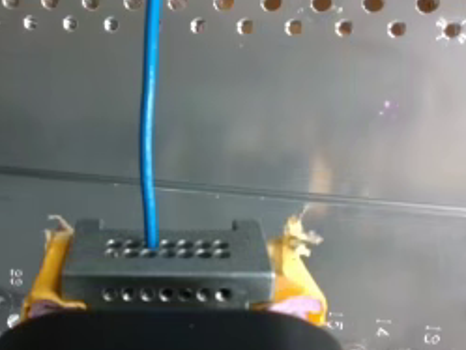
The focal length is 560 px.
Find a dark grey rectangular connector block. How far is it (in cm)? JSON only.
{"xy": [206, 270], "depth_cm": 11.1}
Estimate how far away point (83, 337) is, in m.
0.08
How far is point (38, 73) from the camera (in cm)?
26.9
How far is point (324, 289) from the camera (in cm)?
25.3
